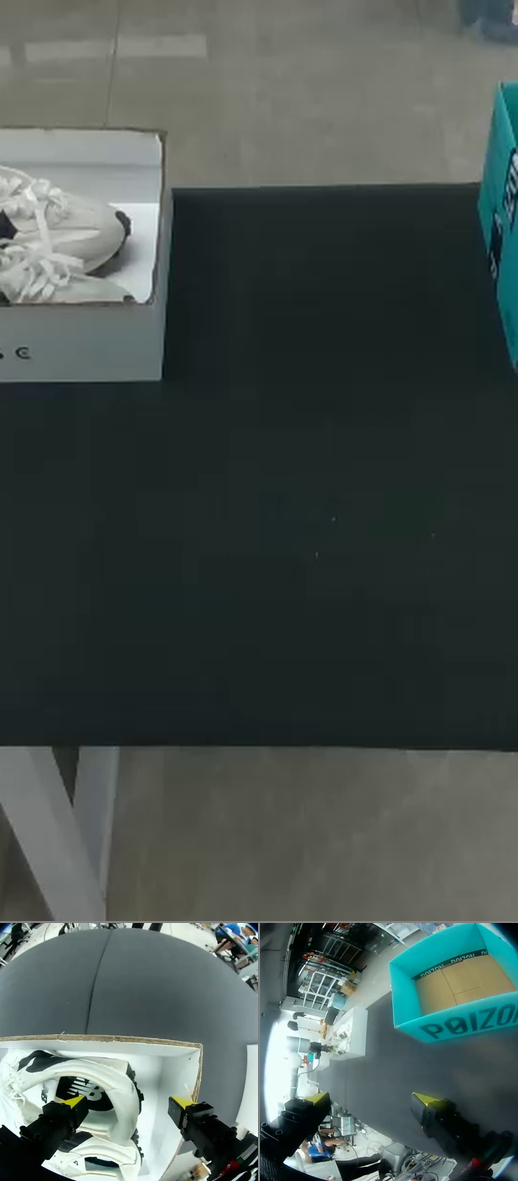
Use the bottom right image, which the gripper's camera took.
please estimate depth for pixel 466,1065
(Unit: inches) 10.3 inches
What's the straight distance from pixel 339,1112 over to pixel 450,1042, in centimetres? 236.0 centimetres
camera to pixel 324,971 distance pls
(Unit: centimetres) 214.6 centimetres
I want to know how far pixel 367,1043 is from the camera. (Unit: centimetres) 62.0 centimetres
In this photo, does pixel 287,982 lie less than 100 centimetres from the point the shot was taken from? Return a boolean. false
